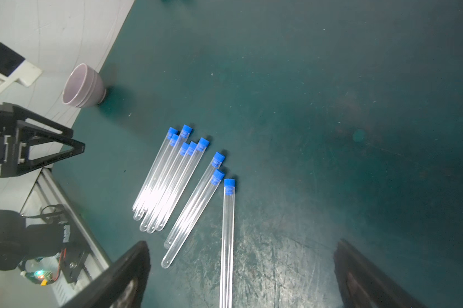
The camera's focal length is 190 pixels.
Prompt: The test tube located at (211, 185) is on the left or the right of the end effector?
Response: left

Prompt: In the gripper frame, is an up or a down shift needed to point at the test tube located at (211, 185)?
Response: down

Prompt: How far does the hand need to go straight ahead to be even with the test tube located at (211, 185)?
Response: approximately 16.8 centimeters

